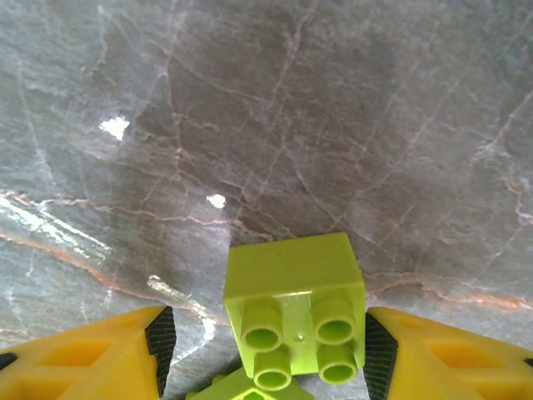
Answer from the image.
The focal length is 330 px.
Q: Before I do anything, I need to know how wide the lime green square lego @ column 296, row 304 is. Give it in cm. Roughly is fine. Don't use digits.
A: Three centimetres
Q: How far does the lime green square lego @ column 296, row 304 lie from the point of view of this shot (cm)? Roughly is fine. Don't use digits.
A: Seven centimetres
